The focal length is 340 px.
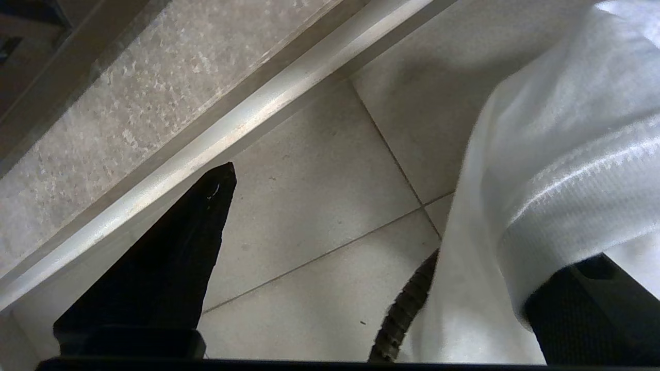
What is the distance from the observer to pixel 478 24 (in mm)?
457

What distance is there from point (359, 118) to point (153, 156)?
31.9 cm

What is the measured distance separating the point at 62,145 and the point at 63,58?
121mm

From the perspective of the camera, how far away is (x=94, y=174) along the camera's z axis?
1.172 ft

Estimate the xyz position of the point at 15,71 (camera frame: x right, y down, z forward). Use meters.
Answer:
(-0.260, -0.097, 0.276)

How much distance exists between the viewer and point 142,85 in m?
0.311

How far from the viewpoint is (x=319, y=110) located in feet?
1.842

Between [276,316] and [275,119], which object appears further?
[276,316]

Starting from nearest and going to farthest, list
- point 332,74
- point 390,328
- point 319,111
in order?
point 390,328
point 332,74
point 319,111

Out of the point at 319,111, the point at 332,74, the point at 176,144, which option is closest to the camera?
the point at 176,144

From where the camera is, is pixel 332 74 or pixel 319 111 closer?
pixel 332 74

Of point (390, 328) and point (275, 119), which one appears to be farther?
point (275, 119)

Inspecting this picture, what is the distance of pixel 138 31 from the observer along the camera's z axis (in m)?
0.293

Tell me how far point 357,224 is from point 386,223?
0.052m

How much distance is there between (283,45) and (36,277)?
80.7cm

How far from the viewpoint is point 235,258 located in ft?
2.223

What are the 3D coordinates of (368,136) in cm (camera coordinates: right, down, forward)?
(6.5, -8.6, 54.9)

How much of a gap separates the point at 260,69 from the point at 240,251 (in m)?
0.461

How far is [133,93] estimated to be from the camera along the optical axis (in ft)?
1.037

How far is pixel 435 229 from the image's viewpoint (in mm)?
555

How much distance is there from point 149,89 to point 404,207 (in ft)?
1.326

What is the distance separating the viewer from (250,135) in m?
0.548

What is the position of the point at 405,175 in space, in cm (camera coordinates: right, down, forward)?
(12.4, -2.2, 55.0)
